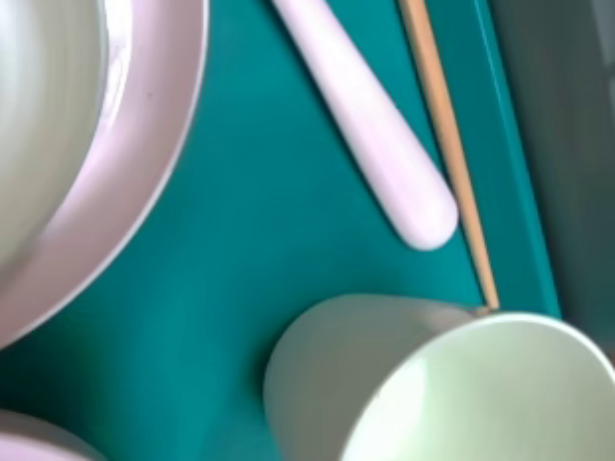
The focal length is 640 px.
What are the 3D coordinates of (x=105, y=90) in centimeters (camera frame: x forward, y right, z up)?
(16.4, -4.7, 3.3)

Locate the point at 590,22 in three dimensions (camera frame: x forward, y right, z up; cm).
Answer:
(16.8, 7.6, 5.6)

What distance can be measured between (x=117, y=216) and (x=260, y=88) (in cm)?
5.6

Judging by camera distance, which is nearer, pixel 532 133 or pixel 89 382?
pixel 89 382

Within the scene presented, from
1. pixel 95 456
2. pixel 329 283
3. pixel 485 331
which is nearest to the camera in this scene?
pixel 485 331

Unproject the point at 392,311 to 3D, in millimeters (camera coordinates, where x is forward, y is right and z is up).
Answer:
(156, 21, -20)

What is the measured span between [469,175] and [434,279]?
3.7 cm

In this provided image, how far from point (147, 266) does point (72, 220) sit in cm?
2.8

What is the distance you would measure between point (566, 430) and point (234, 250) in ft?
0.342

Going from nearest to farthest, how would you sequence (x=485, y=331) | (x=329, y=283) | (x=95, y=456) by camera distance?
(x=485, y=331), (x=95, y=456), (x=329, y=283)

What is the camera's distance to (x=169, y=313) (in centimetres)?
18.8

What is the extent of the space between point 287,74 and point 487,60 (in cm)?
6.3

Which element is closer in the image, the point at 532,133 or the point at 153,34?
the point at 153,34

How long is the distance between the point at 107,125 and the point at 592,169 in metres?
0.135

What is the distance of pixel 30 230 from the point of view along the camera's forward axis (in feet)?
0.515

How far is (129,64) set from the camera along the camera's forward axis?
0.165m

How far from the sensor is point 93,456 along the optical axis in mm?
177

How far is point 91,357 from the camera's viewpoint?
18.3 centimetres

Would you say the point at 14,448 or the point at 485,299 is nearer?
the point at 14,448

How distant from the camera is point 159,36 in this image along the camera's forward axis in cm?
16.5

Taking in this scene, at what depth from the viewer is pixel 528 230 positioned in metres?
0.211

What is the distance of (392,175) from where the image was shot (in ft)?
0.650

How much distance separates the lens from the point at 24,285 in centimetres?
16.1
